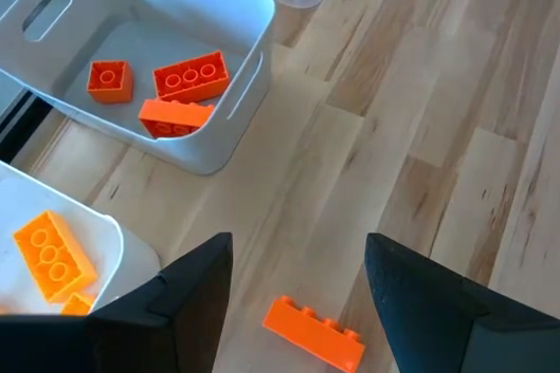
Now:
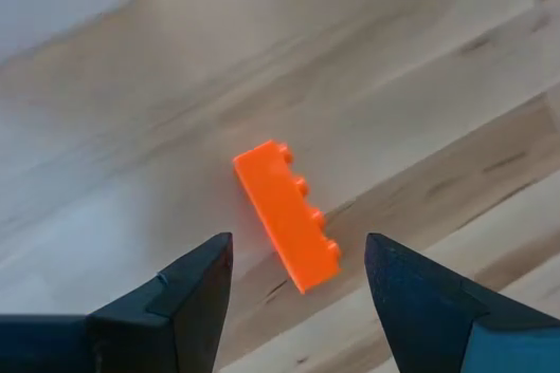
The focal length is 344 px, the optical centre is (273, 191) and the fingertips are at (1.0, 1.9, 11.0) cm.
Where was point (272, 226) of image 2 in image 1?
[307, 347]
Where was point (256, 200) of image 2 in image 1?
[288, 338]
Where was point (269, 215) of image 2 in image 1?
[299, 339]
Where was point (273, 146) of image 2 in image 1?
[278, 300]
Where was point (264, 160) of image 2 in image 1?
[278, 312]
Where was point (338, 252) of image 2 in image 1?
[356, 335]
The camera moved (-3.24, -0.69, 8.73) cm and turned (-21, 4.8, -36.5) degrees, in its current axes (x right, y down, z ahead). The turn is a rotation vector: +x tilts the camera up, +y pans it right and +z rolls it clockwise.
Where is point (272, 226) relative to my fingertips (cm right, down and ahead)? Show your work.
Match in image 1: (307, 347)
Lens distortion: small
With the camera's turn undone = (307, 347) rotated by (21, -4.8, 36.5) degrees = (224, 201)
Shift in x = 224 - 272 = -48 px
Pixels from centre = 224 - 273 = -49 px
Depth = (focal length * move right - pixels from centre * move ahead) / shift = (344 * (-3.24) - (-49) * 8.73) / (-48) = (-1114.56 - (-427.77)) / (-48) = -686.79 / (-48) = 14.3 cm
Right of the camera = (x - centre x) * depth / focal length = (272 - 273) * 14.3 / 344 = 0.0 cm
Down from the camera = (y - centre y) * depth / focal length = (226 - 191) * 14.3 / 344 = 1.5 cm
From the fingertips = (right, down, depth) - fingertips = (0.0, 1.5, 14.3) - (1.0, 1.9, 11.0) = (-1.0, -0.4, 3.3) cm
Between the fingers? no
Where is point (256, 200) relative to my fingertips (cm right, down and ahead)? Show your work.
Match in image 1: (288, 338)
Lens distortion: small
With the camera's turn undone = (288, 338) rotated by (21, -4.8, 36.5) degrees = (214, 185)
Shift in x = 214 - 256 = -42 px
Pixels from centre = 214 - 273 = -59 px
Depth = (focal length * move right - pixels from centre * move ahead) / shift = (344 * (-3.24) - (-59) * 8.73) / (-42) = (-1114.56 - (-515.07)) / (-42) = -599.49 / (-42) = 14.3 cm
Right of the camera = (x - centre x) * depth / focal length = (256 - 273) * 14.3 / 344 = -0.7 cm
Down from the camera = (y - centre y) * depth / focal length = (200 - 191) * 14.3 / 344 = 0.4 cm
From the fingertips = (right, down, depth) - fingertips = (-0.7, 0.4, 14.3) - (1.0, 1.9, 11.0) = (-1.7, -1.5, 3.3) cm
Between the fingers? no
